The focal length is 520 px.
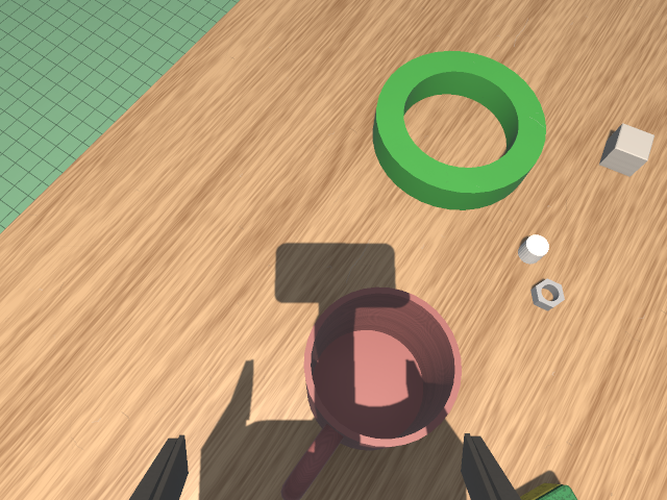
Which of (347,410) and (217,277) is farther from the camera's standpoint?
(217,277)

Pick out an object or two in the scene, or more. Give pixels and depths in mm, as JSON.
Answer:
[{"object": "mug", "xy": [375, 376], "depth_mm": 300}, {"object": "block", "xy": [626, 150], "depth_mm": 342}, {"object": "nut", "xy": [552, 290], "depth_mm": 323}, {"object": "cap", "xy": [533, 249], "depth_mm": 321}]

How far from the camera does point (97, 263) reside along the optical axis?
1.064 ft

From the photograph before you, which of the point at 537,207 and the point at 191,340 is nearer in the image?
the point at 191,340

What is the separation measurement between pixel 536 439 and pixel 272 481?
0.485 feet

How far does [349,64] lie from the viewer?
38.9cm

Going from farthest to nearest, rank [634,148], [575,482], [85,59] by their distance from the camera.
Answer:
[85,59], [634,148], [575,482]

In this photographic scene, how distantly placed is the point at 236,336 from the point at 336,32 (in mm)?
243

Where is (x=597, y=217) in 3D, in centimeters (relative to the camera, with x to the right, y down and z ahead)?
(17.5, -2.2, 34.7)

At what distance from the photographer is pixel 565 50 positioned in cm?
40.0

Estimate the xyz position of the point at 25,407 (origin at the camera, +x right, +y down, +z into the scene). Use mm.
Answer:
(-171, 88, 291)

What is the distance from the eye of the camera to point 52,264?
1.060 ft

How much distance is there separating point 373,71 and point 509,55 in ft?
0.344

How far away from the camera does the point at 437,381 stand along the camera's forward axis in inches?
10.37

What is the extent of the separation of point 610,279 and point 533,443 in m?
0.116

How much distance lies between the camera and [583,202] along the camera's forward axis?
351mm

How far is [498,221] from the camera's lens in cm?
34.4

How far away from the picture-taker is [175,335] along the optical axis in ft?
1.013
